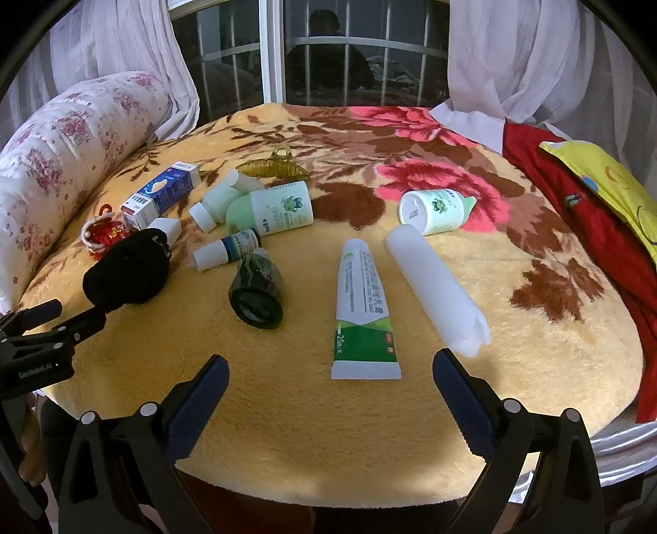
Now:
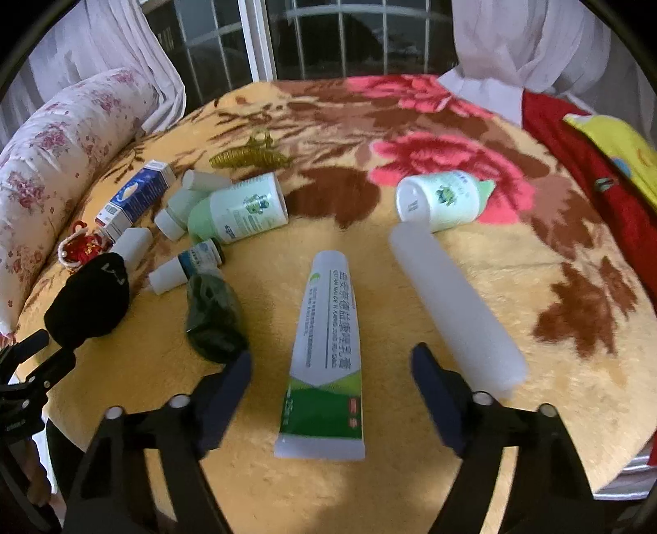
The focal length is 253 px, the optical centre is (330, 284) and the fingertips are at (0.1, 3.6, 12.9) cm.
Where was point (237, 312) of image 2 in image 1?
[280, 286]
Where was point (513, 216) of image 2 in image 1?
[491, 226]
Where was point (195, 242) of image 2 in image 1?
[231, 232]
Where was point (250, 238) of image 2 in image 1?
[281, 233]
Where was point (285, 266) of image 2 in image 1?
[314, 255]
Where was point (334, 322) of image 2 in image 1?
[367, 284]
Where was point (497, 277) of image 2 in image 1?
[480, 265]
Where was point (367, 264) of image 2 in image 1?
[380, 255]
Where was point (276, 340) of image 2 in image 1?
[314, 307]
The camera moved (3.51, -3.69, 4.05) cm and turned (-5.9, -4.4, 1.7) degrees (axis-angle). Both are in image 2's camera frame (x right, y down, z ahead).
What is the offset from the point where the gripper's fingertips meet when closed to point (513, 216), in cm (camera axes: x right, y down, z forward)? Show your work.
In image 1: (491, 226)
Lens distortion: large, but it mostly cancels out here
Corrected for the turn = (491, 226) rotated by (5.9, 4.4, -1.7) degrees = (523, 188)
Disparity in y = 188 − 216 = -28 px
Pixels from centre = 188 − 284 = -96 px
Depth = (focal length × move down − pixels from centre × move ahead) ÷ disparity = (253 × (-3.69) − (-96) × 4.05) ÷ (-28) = (-933.57 − (-388.8)) ÷ (-28) = -544.77 ÷ (-28) = 19.5 cm
Right of the camera ≈ 17.9 cm
Down from the camera ≈ -6.7 cm
From the fingertips = (right, down, depth) − fingertips = (17.9, -6.7, 19.5) − (0.1, 3.6, 12.9) = (17.8, -10.3, 6.6) cm
Would closing now pinch that exact spot? no
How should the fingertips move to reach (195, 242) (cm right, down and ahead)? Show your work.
In image 1: (231, 232)
Lens distortion: too large to triangulate
Estimated depth ≈ 19.6 cm
Right of the camera ≈ -11.8 cm
Down from the camera ≈ -3.7 cm
From the fingertips = (right, down, depth) − fingertips = (-11.8, -3.7, 19.6) − (0.1, 3.6, 12.9) = (-11.9, -7.3, 6.7) cm
Would closing now pinch that exact spot? no
